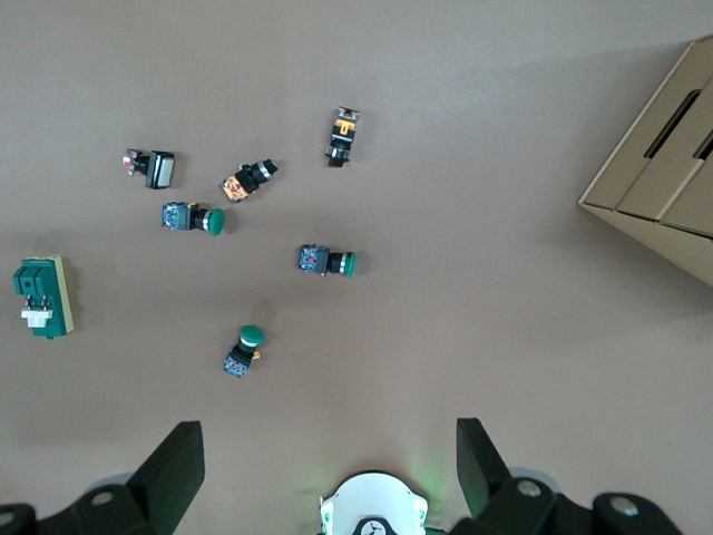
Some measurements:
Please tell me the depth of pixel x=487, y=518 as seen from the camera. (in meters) 0.090 m
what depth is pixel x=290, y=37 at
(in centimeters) 55.9 cm
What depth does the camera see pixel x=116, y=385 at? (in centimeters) 70.7 cm
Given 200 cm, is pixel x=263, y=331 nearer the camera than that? Yes
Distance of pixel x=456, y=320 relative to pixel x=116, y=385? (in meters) 0.564 m
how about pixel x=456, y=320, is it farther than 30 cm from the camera Yes
